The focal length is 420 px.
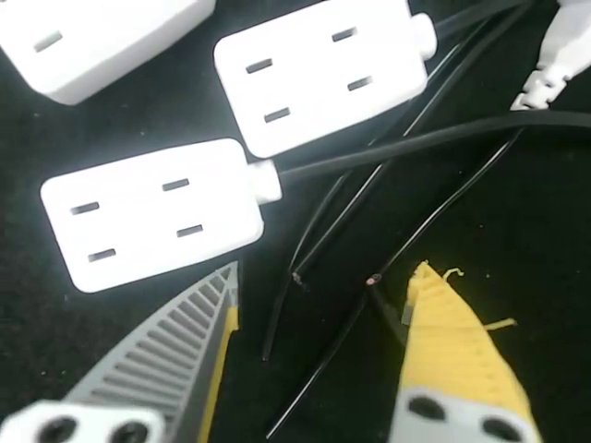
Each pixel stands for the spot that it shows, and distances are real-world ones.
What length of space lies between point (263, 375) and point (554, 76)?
4.95 inches

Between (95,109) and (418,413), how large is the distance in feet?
0.363

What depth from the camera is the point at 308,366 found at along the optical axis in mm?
136

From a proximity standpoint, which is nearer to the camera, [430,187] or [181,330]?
[181,330]

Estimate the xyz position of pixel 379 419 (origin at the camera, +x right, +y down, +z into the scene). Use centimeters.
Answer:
(3.2, 6.8, 14.2)

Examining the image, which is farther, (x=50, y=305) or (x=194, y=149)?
(x=50, y=305)

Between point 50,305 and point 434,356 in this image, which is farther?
point 50,305

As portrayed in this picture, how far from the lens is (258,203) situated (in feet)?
0.369

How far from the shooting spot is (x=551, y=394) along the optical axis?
0.148m

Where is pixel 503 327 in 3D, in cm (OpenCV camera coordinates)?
(7.3, 3.7, 14.1)

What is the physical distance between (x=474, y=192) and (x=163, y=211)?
0.095 m

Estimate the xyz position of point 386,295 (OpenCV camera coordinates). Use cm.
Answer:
(3.3, 2.6, 13.5)

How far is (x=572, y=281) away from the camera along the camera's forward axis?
0.142m

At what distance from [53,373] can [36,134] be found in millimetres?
72

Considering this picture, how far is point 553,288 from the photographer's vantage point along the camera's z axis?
141mm

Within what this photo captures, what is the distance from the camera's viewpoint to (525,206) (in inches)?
5.35

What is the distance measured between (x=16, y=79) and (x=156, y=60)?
39 mm

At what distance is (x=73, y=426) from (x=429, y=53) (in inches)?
4.49

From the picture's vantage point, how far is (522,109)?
0.128 meters

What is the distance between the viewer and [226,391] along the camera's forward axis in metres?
0.134

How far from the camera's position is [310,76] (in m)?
0.103
